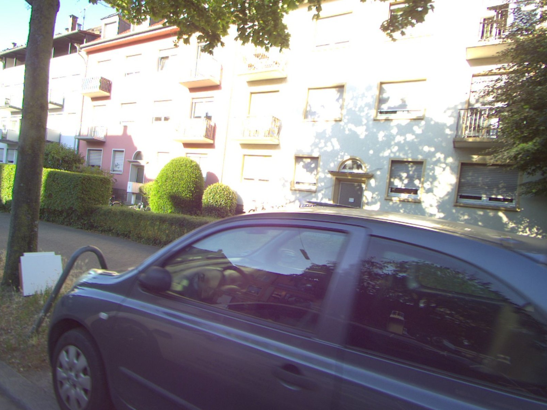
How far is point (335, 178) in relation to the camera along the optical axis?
1426 cm

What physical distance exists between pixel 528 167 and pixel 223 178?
483 inches

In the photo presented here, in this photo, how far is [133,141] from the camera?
68.4ft

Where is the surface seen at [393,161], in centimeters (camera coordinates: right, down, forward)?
(464, -161, 1327)

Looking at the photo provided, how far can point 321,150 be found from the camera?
14.6 m

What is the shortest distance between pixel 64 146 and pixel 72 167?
14.8ft

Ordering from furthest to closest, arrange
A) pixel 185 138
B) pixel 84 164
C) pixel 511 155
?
pixel 84 164 > pixel 185 138 > pixel 511 155

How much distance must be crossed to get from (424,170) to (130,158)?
1678cm

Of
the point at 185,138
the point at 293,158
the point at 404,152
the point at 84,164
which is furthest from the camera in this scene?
the point at 84,164

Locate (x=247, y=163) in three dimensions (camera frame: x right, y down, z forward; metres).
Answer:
(-1.32, -1.97, 16.73)

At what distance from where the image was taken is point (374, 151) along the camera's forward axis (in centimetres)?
1355

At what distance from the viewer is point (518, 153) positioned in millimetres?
7233

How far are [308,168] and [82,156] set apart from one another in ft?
56.9

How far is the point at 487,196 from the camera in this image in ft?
38.5

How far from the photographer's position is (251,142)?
52.4ft

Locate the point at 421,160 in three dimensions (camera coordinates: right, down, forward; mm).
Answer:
(5426, -1567, 12680)

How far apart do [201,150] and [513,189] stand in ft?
44.8

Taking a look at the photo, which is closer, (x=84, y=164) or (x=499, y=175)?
(x=499, y=175)

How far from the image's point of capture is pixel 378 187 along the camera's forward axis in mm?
13363

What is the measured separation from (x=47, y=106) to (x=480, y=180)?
12.6 meters

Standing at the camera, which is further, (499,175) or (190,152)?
(190,152)

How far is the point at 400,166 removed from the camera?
1318 cm

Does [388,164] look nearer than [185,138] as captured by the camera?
Yes
